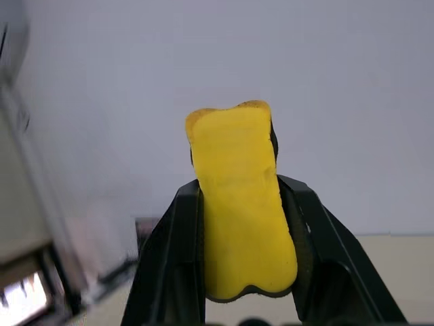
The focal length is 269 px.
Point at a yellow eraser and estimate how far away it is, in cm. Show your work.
Pixel: (240, 200)
Edge pixels: (230, 109), (253, 290)
Span in the image = sqrt((253 - 230)**2 + (290 - 109)**2) = 182 px
Actual span ~ 5.5 cm
Depth = focal length * actual span / span in the image = 269 * 5.5 / 182 = 8.1 cm
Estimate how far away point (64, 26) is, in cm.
84.3
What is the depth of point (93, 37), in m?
0.82
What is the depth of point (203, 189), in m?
0.08
